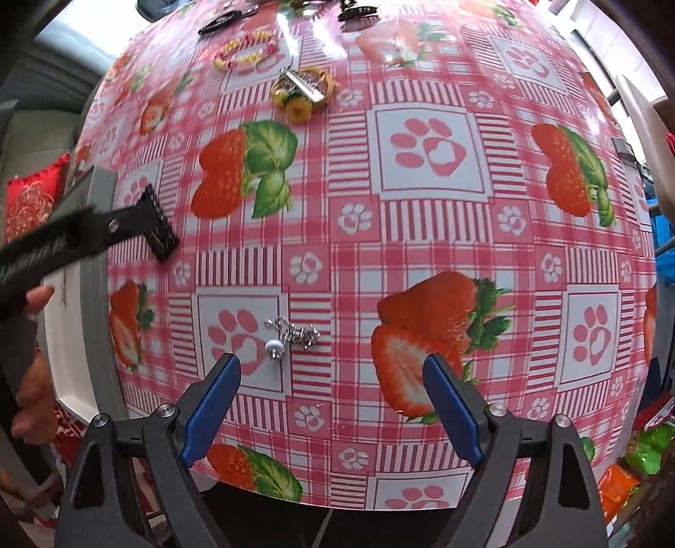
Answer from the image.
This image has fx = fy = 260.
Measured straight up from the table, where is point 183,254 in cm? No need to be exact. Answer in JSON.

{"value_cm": 0}

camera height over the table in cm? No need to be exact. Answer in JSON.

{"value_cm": 14}

